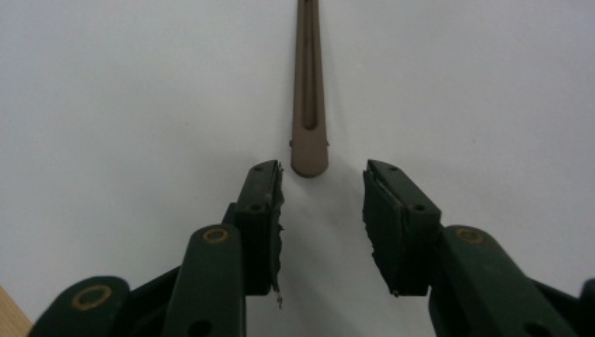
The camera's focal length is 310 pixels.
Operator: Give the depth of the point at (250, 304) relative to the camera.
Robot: 12.5 cm.
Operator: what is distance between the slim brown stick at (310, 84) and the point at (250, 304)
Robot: 9.2 cm.
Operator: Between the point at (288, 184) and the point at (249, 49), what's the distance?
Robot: 6.0 cm.
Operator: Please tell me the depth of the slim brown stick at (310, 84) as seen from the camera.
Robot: 11.9 cm.
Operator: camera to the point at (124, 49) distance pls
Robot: 13.4 cm.
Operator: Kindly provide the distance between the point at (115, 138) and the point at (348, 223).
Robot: 10.6 cm.
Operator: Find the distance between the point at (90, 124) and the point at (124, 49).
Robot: 3.6 cm.
